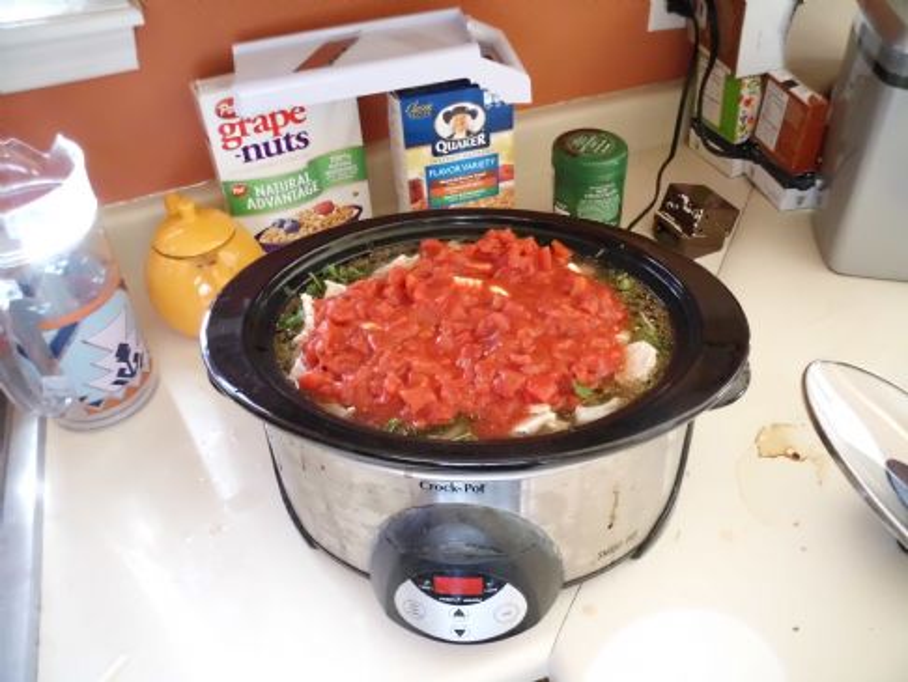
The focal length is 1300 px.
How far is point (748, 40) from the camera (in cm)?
143.9
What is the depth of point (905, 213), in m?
1.335
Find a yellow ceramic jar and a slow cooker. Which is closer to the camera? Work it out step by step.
Yellow ceramic jar: pixel (195, 260), depth ≈ 131.2 cm
Slow cooker: pixel (490, 490), depth ≈ 102.7 cm
Comparison: 102.7 < 131.2
Closer to the camera: slow cooker
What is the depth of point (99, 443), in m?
1.286
